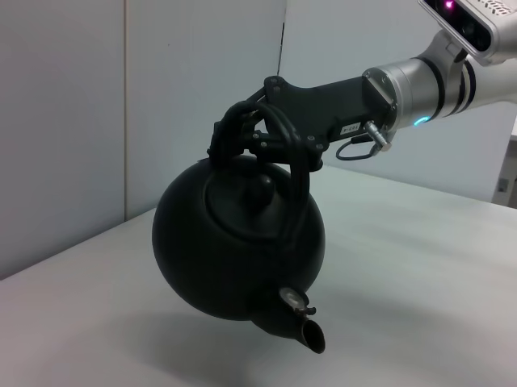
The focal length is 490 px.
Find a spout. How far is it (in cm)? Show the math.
Location: (280, 314)
Edge pixels: (284, 337), (301, 296)
Size in the image = sqrt((301 - 284)^2 + (337 - 296)^2) = 44 px
Real size: about 2.6 cm
Depth = focal length * real size / size in the image = 490 * 2.6 / 44 = 29.0 cm
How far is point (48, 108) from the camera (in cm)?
46.8
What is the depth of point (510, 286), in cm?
54.2
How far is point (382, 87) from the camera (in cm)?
37.3
